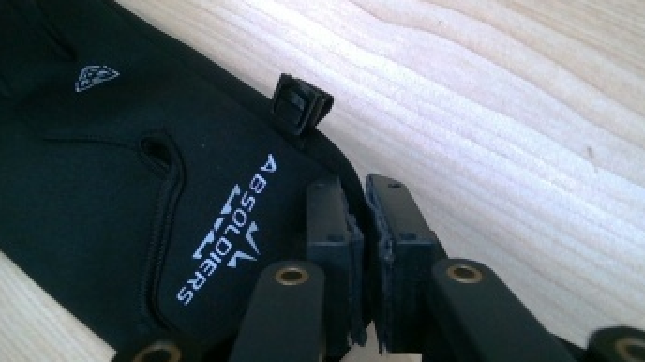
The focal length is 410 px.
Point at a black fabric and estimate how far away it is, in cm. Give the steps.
Position in the image: (111, 160)
Opposite edges: (33, 276), (207, 58)
Apparent size = √((207 − 33)² + (276 − 58)²) = 279 px
Physical size ≈ 10.7 cm
Depth = focal length × physical size ÷ apparent size = 410 × 10.7 ÷ 279 = 15.7 cm
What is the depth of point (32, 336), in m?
0.156
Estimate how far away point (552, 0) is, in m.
0.164
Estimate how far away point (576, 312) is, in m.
0.133
